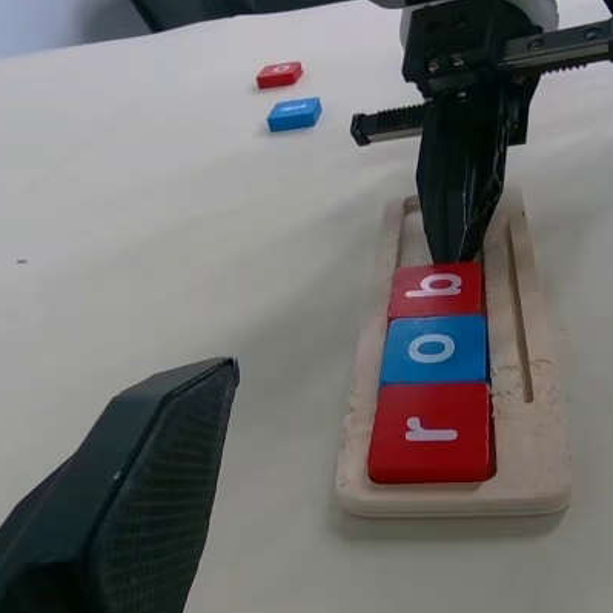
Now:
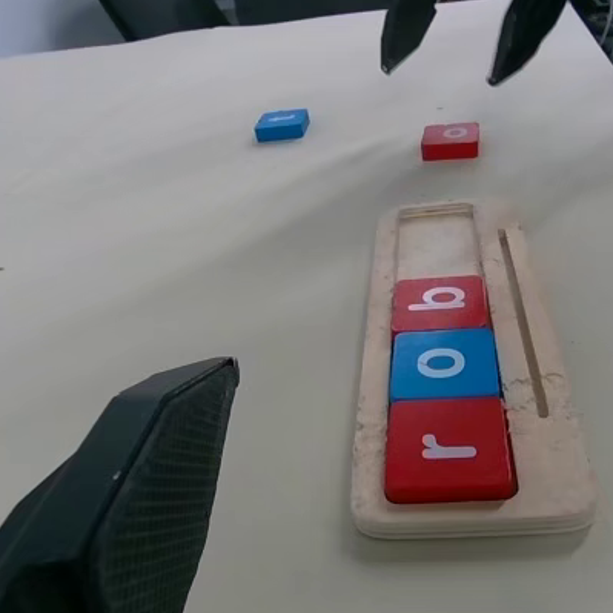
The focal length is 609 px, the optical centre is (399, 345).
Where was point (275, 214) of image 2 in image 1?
[285, 203]
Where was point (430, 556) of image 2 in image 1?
[412, 536]
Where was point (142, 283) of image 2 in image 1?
[155, 273]
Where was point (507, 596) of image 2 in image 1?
[483, 575]
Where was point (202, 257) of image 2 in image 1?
[212, 247]
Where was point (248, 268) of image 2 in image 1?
[255, 257]
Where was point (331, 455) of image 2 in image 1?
[323, 438]
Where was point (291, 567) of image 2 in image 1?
[279, 544]
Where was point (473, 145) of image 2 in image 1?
hidden
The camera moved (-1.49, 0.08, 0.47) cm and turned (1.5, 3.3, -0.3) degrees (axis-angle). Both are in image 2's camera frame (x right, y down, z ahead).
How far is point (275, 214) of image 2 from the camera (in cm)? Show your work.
Match in image 1: (285, 203)
Lens distortion: small
With the camera's turn undone = (285, 203) rotated by (-1.5, -3.3, 0.3) degrees = (250, 217)
Disparity in x = 250 − 275 = -25 px
Pixels from centre = 250 − 399 = -149 px
Depth = (focal length × move right − pixels from centre × move ahead) / disparity = (609 × (-1.49) − (-149) × 0.47) / (-25) = (-907.41 − (-70.03)) / (-25) = -837.38 / (-25) = 33.5 cm
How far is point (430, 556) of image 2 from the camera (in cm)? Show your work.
Match in image 1: (412, 536)
Lens distortion: small
With the camera's turn undone = (412, 536) rotated by (-1.5, -3.3, 0.3) degrees = (376, 554)
Disparity in x = 376 − 430 = -54 px
Pixels from centre = 376 − 399 = -23 px
Depth = (focal length × move right − pixels from centre × move ahead) / disparity = (609 × (-1.49) − (-23) × 0.47) / (-54) = (-907.41 − (-10.81)) / (-54) = -896.6 / (-54) = 16.6 cm
